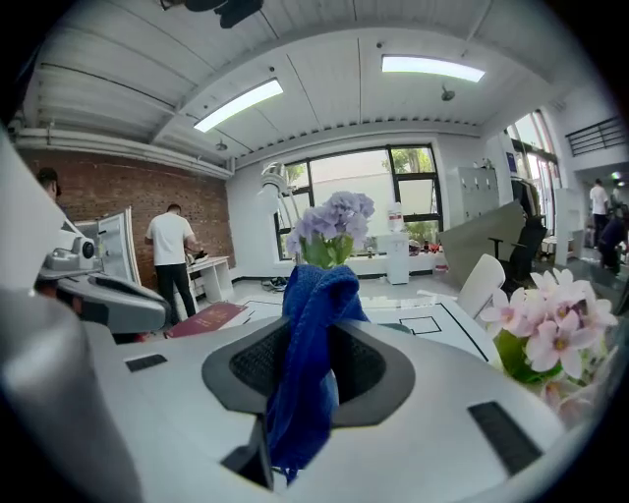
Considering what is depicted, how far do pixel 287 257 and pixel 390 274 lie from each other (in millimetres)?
2193

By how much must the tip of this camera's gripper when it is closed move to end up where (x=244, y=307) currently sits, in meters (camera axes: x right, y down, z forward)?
(-0.215, 0.137, 0.323)

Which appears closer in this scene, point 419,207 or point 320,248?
point 320,248

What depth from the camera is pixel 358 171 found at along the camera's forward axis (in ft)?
9.049

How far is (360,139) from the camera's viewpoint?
7.674 feet

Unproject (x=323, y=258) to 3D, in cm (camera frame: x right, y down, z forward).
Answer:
(1.3, 1.4, 19.6)

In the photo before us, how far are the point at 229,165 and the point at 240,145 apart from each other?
647mm

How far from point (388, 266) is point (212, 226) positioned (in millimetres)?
3565

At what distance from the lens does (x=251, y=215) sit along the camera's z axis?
10.411ft

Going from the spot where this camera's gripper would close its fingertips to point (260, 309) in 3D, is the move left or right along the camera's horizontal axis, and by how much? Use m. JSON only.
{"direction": "left", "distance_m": 0.183}

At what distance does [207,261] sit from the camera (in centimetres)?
223.3

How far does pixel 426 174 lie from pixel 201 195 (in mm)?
4563

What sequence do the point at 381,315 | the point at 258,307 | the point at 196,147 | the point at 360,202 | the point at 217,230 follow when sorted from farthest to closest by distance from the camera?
1. the point at 217,230
2. the point at 196,147
3. the point at 258,307
4. the point at 381,315
5. the point at 360,202

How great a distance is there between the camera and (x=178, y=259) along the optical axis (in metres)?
1.420

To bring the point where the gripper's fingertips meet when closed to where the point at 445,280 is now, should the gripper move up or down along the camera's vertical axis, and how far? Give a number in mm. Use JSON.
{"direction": "down", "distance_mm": 473}

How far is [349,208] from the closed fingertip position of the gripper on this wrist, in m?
0.136

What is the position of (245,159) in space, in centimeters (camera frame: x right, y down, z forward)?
(-153.4, -198.9, 285.8)

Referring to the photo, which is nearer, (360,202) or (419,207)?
(360,202)

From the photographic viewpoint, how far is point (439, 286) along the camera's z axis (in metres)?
1.835

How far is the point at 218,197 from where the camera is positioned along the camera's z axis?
9.842 ft

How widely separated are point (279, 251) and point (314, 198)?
1398 mm

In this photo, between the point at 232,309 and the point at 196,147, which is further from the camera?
the point at 196,147

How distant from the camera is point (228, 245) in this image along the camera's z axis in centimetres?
329.4

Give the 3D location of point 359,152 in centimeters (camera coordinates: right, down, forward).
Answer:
(92.0, -195.1, 264.9)

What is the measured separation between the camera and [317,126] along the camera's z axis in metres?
2.217

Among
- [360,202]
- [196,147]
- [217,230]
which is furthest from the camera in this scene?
[217,230]

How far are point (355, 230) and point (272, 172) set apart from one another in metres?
0.203
